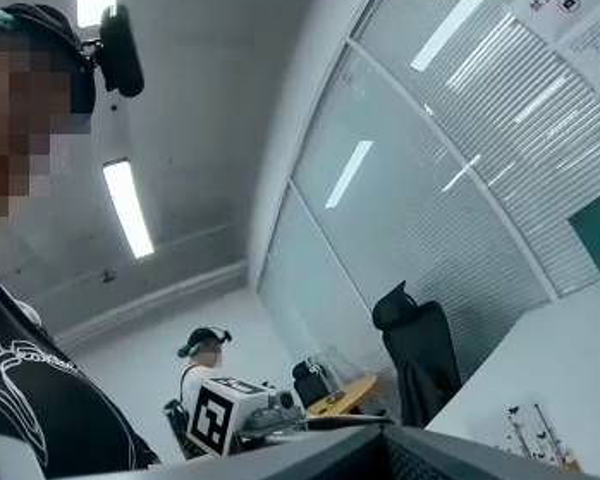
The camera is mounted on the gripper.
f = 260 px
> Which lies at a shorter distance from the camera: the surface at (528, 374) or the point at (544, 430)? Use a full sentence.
Of the surface at (528, 374) and the point at (544, 430), the one in front from the camera's view is the point at (544, 430).
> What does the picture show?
A tilted view of an office with two people wearing headgear, black chairs, a glass partition with blinds, and a white block with a black-and-white marker.
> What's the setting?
An indoor office room
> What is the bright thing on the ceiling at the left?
It's a long rectangular ceiling light.
